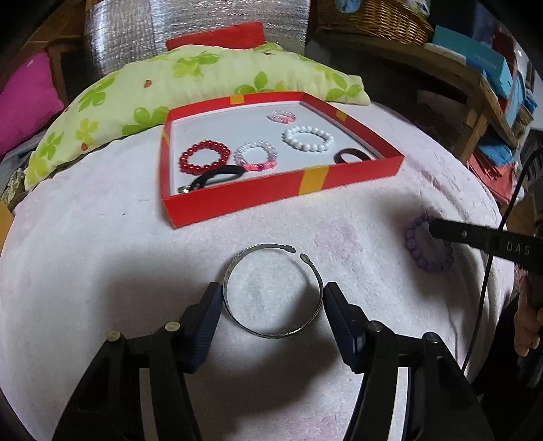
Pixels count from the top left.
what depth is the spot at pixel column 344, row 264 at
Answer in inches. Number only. 6
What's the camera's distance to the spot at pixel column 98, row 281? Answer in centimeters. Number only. 13
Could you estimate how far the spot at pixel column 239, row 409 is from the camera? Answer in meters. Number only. 0.09
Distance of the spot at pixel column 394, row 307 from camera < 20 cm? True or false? True.
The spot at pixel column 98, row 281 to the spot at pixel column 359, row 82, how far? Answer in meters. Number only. 0.65
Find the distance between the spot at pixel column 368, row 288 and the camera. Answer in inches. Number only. 5
